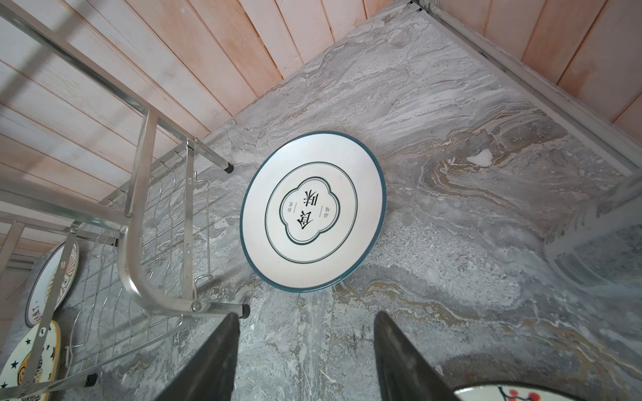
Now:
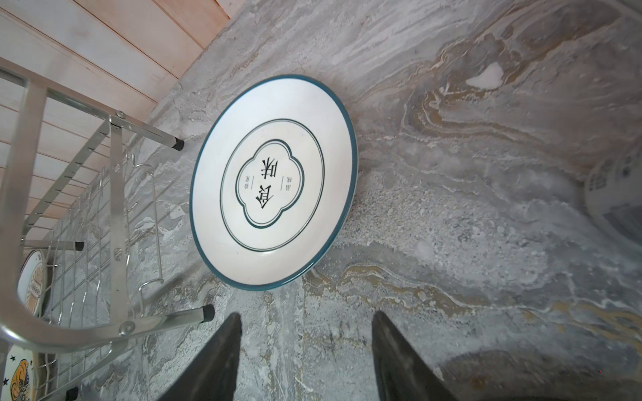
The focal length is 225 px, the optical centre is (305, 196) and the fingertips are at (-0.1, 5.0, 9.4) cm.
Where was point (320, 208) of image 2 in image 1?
[352, 235]
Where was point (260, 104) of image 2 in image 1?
[307, 148]
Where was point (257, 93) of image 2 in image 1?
[307, 140]
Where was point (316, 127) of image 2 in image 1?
[353, 172]
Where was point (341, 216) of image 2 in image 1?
[371, 242]
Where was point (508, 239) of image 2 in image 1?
[493, 272]
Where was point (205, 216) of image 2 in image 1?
[252, 229]
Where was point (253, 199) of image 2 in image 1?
[295, 220]
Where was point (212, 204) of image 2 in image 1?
[258, 220]
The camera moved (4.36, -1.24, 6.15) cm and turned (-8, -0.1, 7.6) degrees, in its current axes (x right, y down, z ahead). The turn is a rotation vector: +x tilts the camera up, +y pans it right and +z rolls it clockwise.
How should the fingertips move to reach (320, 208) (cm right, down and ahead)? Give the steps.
Same point in image 1: (352, 235)
Lens distortion: small
With the camera's turn undone = (352, 235) rotated by (8, 0.1, -7.6) degrees = (354, 197)
Parallax in x = 354 - 320 = 34 px
Pixels from centre = 354 - 305 = 49 px
Depth = (focal length * move right - pixels from centre * move ahead) / parallax = (225 * 4.36 - 49 * 6.15) / 34 = (981 - 301.35) / 34 = 679.65 / 34 = 20.0 cm
Right of the camera = (x - centre x) * depth / focal length = (320 - 305) * 20.0 / 225 = 1.3 cm
Down from the camera = (y - centre y) * depth / focal length = (208 - 196) * 20.0 / 225 = 1.1 cm
Offset = (right, down, depth) - fingertips = (1.3, 1.1, 20.0) - (-0.1, 5.0, 9.4) = (1.4, -3.9, 10.6) cm
Between the fingers? no
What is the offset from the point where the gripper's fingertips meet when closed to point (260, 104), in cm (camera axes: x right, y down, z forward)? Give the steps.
Same point in image 1: (307, 148)
Lens distortion: small
With the camera's turn undone = (307, 148) rotated by (8, 0.1, -7.6) degrees = (299, 114)
Parallax in x = 299 - 260 = 39 px
Pixels from centre = 299 - 305 = -6 px
Depth = (focal length * move right - pixels from centre * move ahead) / parallax = (225 * 4.36 - (-6) * 6.15) / 39 = (981 - (-36.9)) / 39 = 1017.9 / 39 = 26.1 cm
Right of the camera ≈ -5.2 cm
Down from the camera ≈ -10.1 cm
Offset = (right, down, depth) - fingertips = (-5.2, -10.1, 26.1) - (-0.1, 5.0, 9.4) = (-5.1, -15.1, 16.7) cm
Between the fingers? no
